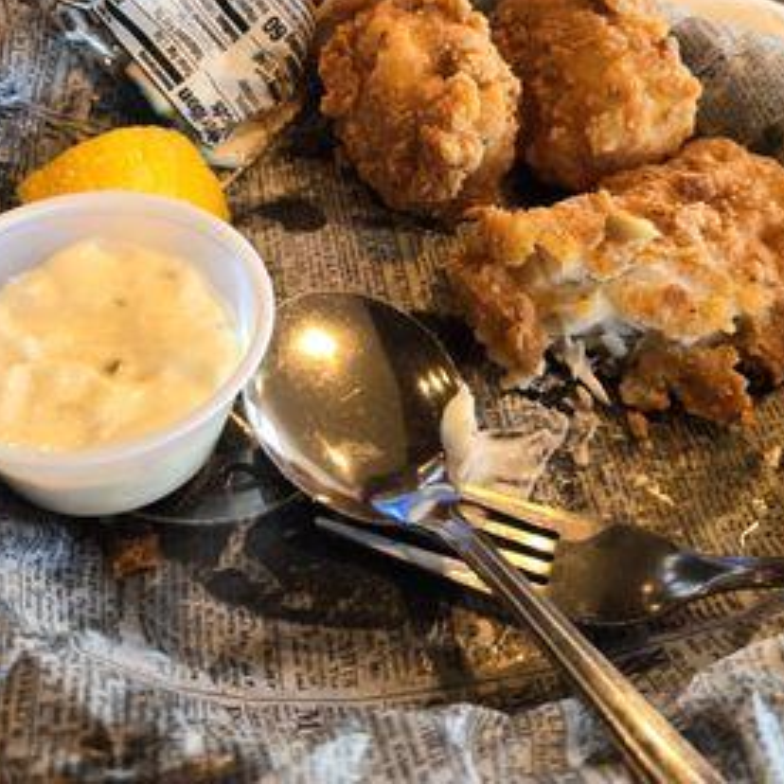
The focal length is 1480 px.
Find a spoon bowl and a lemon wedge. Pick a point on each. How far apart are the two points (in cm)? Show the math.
Spoon bowl: pixel (350, 401), depth ≈ 28.5 cm
Lemon wedge: pixel (132, 169), depth ≈ 29.2 cm
Gap across the image ≈ 6.3 cm
Depth gap = 29.2 - 28.5 = 0.7 cm
Total distance = √(gap across the image² + depth gap²) = √(6.3² + 0.7²) = 6.3 cm
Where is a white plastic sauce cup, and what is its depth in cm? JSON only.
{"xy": [29, 251], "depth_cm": 27.3}
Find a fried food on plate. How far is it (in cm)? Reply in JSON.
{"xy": [666, 279], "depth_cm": 29.0}
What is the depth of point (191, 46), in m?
0.327
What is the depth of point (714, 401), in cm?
29.4
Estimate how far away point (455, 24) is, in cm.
32.9
